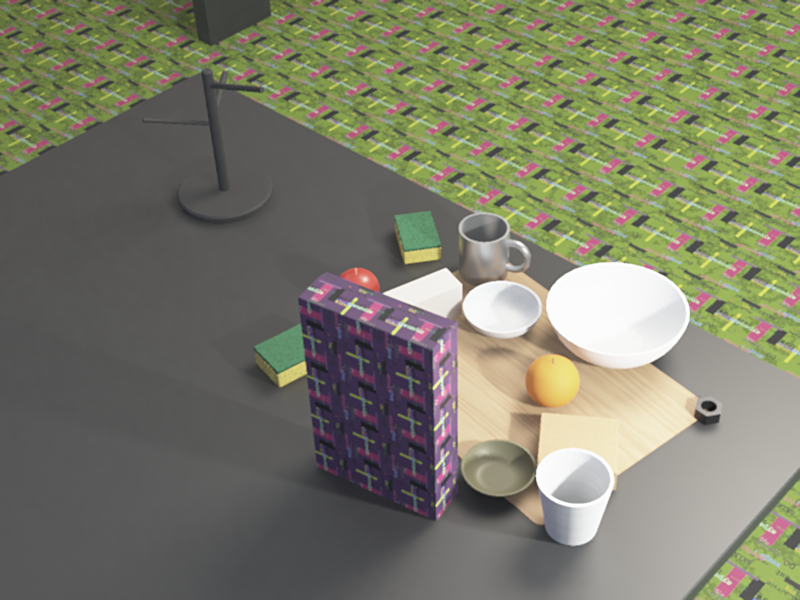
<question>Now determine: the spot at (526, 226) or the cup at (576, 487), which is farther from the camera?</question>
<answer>the spot at (526, 226)</answer>
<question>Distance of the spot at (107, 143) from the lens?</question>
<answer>Looks like 7.0 feet.</answer>
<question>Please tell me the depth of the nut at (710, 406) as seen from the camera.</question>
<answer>About 5.3 feet from the camera.</answer>
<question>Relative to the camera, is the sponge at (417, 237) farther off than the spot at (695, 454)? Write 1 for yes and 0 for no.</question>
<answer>1</answer>
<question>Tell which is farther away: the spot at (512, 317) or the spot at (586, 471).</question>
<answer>The spot at (512, 317) is farther.</answer>
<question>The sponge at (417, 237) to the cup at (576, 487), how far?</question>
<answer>About 1.7 feet.</answer>
